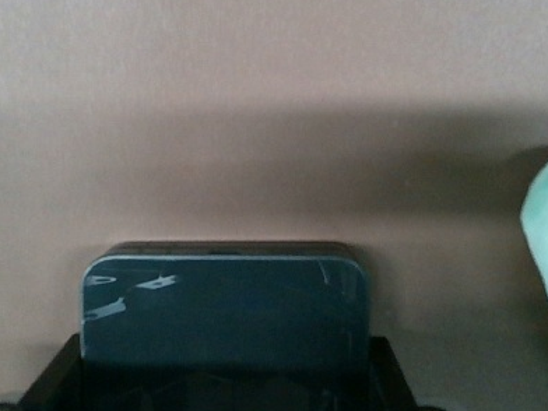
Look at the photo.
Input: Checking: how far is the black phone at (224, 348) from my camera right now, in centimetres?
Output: I'd estimate 13.7 cm.
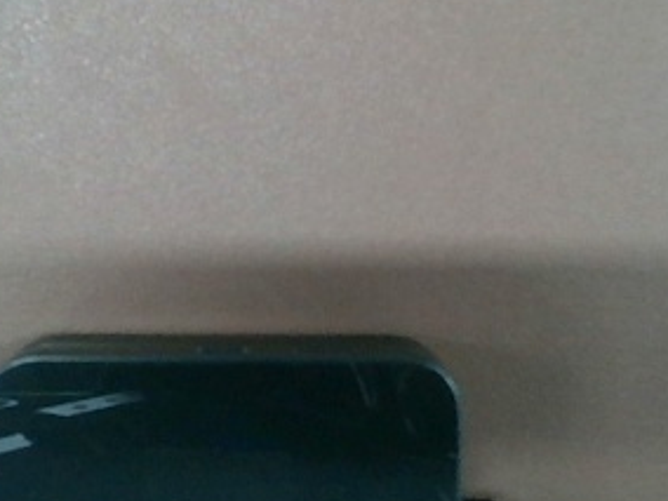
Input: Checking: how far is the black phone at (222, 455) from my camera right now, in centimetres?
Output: I'd estimate 13.3 cm.
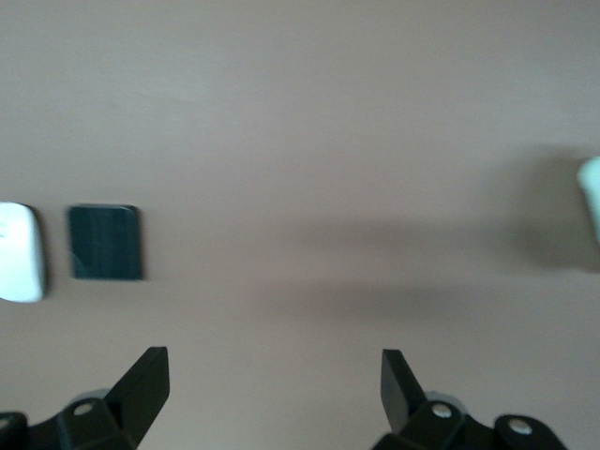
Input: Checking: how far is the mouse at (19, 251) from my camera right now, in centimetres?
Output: I'd estimate 38.8 cm.
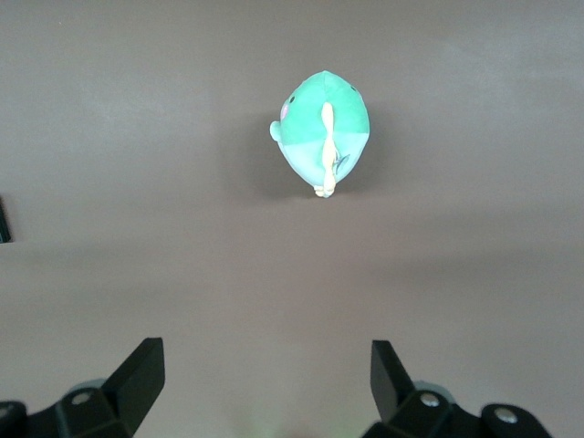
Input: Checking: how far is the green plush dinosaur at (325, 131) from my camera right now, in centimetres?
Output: I'd estimate 37.1 cm.
